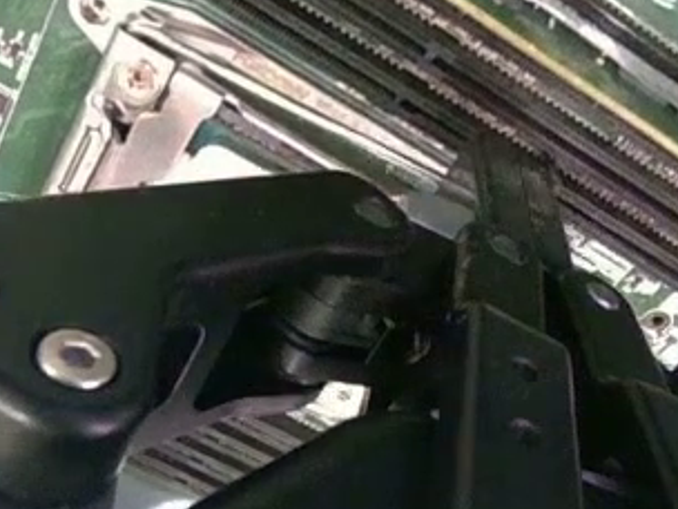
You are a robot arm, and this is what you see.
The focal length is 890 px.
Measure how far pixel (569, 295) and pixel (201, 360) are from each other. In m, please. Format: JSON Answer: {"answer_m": 0.053}
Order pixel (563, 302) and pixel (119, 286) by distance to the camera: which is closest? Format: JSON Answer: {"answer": "pixel (119, 286)"}
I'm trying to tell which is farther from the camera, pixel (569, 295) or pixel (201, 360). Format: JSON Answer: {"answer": "pixel (569, 295)"}
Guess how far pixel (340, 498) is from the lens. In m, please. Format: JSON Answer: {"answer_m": 0.077}
